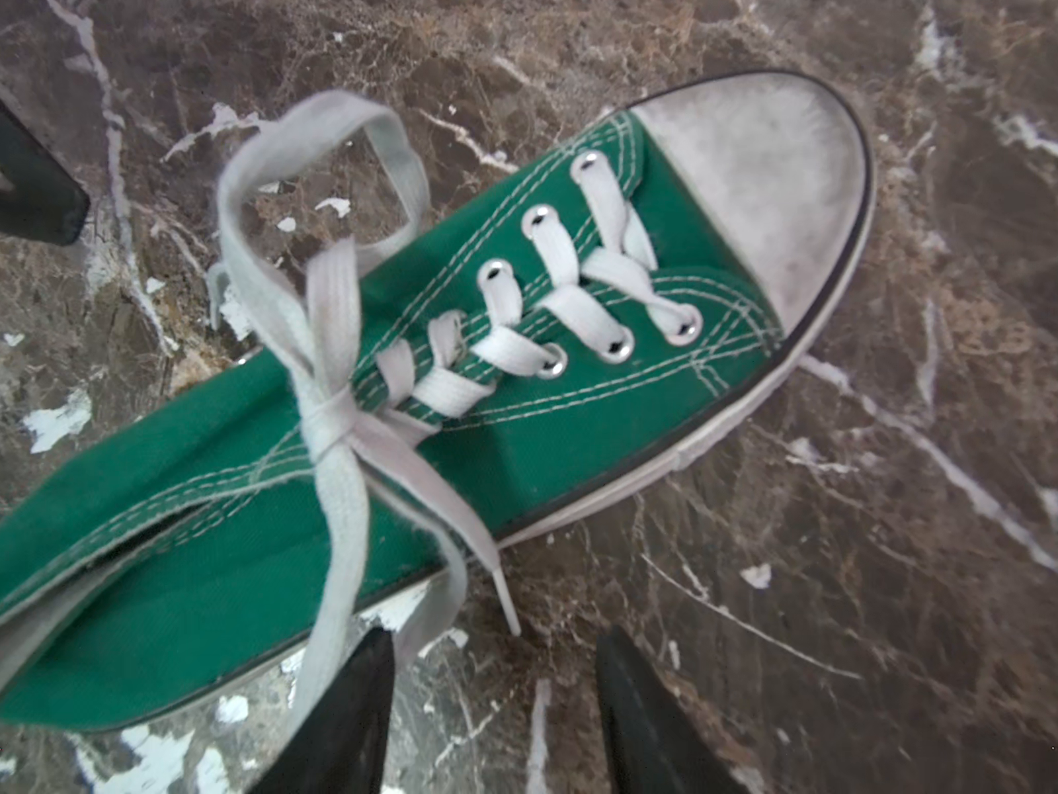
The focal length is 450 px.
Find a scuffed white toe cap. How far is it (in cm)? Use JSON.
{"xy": [762, 141], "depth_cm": 11.3}
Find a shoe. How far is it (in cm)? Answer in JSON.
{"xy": [498, 368], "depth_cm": 10.8}
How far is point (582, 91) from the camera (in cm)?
16.8
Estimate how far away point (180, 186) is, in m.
0.167
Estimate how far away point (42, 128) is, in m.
0.175
